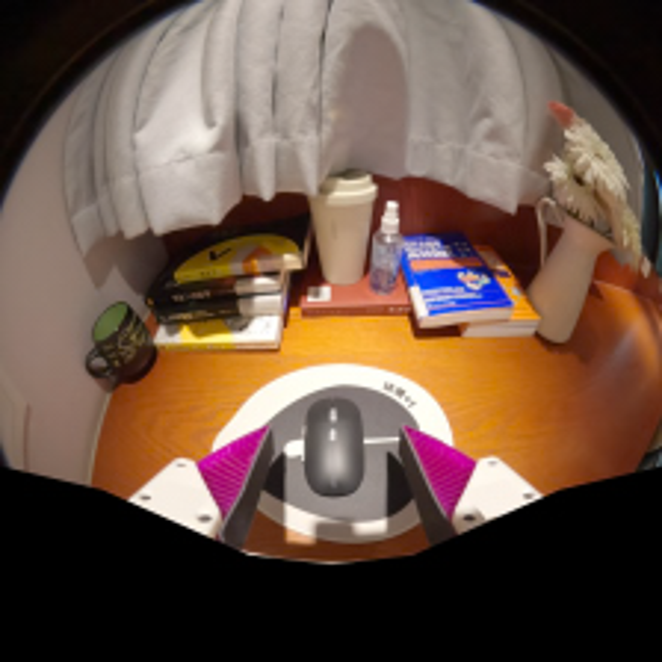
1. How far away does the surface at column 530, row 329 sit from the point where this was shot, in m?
0.325 m
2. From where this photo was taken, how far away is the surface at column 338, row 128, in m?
0.214 m
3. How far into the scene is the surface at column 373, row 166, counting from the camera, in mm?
304 mm
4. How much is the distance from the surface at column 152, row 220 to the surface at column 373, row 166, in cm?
28.6 cm
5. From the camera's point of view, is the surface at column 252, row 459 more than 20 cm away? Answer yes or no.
no
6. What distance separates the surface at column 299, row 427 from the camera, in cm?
27.0 cm
